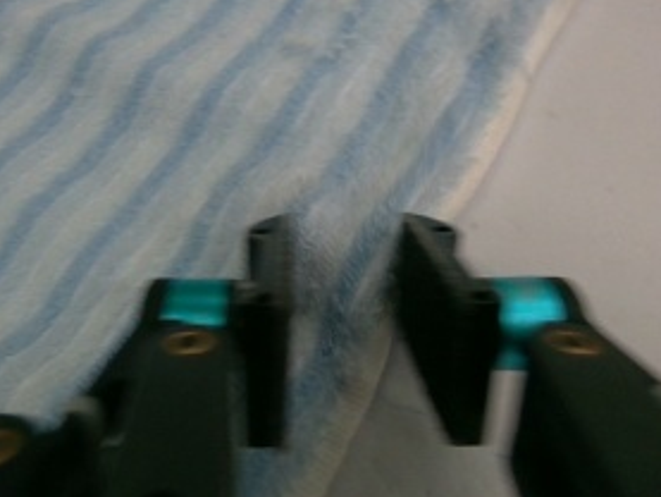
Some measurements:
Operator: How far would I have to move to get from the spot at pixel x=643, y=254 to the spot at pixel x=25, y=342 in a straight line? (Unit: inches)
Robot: 5.3 inches
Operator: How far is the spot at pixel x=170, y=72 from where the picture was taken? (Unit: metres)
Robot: 0.138 metres
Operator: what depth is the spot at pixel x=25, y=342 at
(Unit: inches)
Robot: 4.2 inches
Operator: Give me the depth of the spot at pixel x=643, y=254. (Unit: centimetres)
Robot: 11.7 centimetres
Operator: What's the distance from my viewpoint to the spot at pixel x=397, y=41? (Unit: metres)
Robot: 0.142 metres
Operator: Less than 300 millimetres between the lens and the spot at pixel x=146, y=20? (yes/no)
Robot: yes
